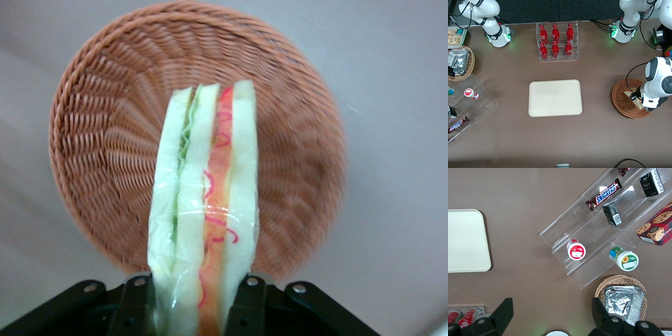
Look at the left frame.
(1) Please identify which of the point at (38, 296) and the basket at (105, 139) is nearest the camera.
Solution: The nearer one is the basket at (105, 139).
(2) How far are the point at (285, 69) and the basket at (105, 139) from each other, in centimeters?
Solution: Roughly 21.3 cm in a straight line.
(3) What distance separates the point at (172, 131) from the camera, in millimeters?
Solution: It's 140 mm away.
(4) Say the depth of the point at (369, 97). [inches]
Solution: 10.5 in or so.
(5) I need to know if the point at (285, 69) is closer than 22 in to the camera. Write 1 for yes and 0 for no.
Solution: 1
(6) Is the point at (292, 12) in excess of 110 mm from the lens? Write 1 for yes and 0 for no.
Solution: 1
